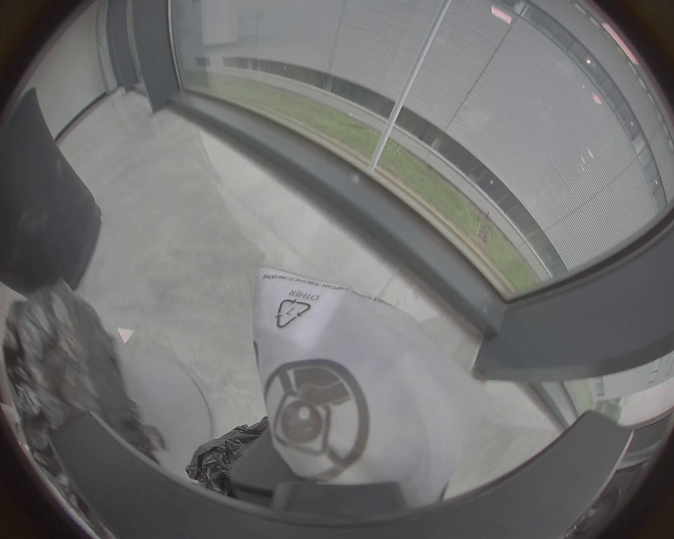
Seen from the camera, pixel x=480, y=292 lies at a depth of 308 millimeters.
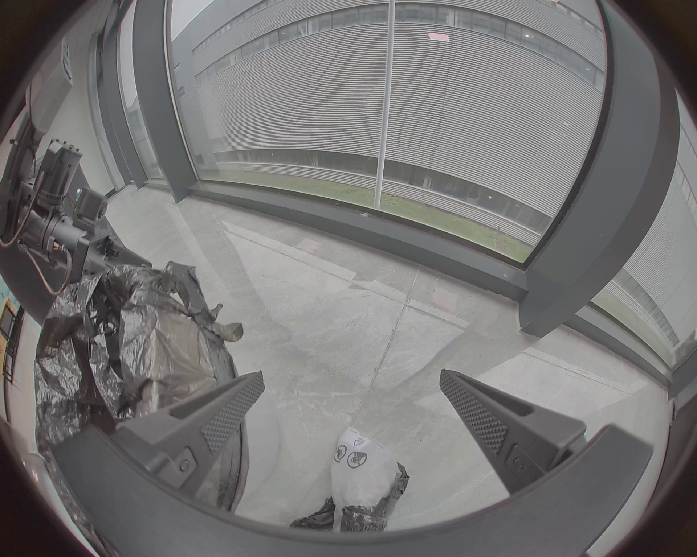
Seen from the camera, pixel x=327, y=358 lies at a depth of 292 millimeters.
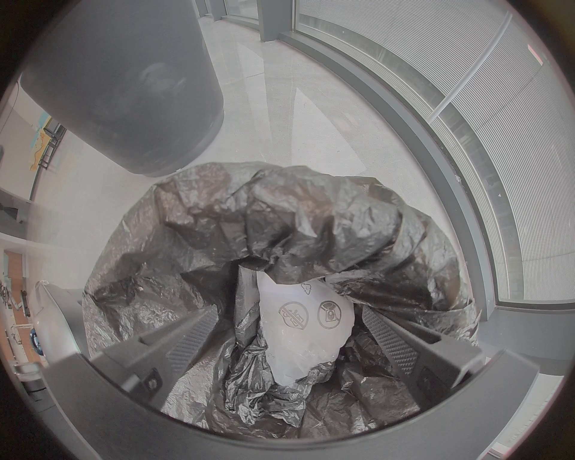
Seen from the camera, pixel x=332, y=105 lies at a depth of 350 millimeters.
